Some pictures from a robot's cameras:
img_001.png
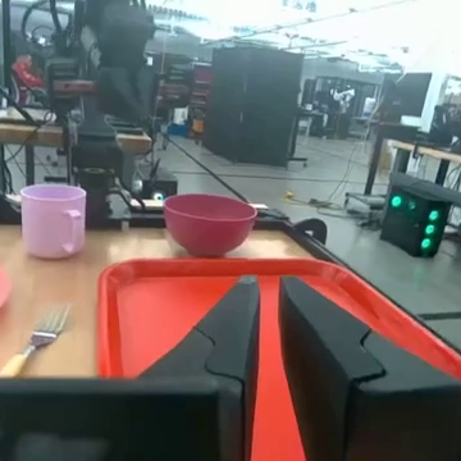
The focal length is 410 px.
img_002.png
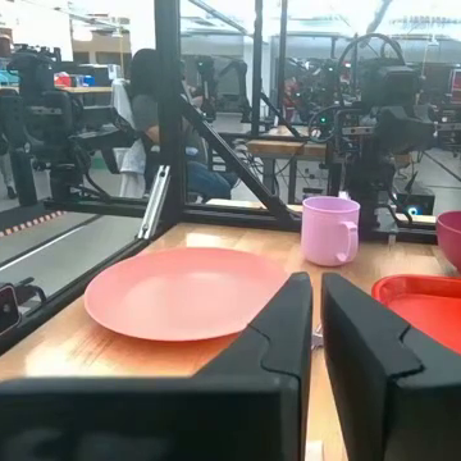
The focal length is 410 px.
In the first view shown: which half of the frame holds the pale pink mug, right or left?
Left

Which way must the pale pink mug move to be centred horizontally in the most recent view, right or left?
Left

